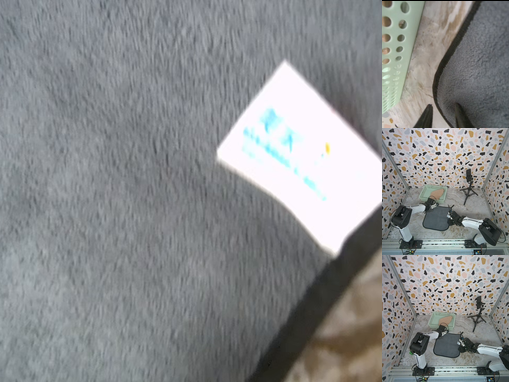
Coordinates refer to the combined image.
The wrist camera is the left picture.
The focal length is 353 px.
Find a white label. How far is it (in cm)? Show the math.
Pixel: (308, 156)
Edges: (248, 106), (371, 214)
Size in pixels = sqrt((371 - 248)^2 + (214 - 106)^2) = 164 px
True size ≈ 4.8 cm
Depth = focal length * true size / size in pixels = 353 * 4.8 / 164 = 10.3 cm
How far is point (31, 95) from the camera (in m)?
0.139
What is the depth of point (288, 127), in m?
0.106
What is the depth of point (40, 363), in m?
0.137
